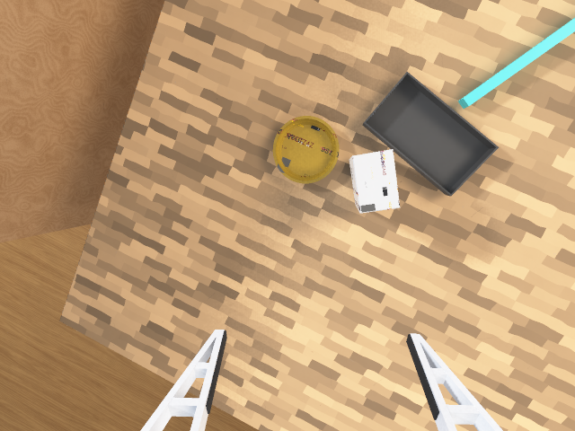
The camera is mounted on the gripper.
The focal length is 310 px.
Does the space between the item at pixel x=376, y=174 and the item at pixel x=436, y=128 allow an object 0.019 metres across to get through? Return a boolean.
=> false
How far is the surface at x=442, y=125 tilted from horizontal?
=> 0°
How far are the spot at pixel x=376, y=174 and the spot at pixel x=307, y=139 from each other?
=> 0.107 metres
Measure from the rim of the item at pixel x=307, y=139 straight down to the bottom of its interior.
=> 0.011 metres
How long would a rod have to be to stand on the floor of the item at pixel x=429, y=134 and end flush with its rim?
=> 0.015 metres
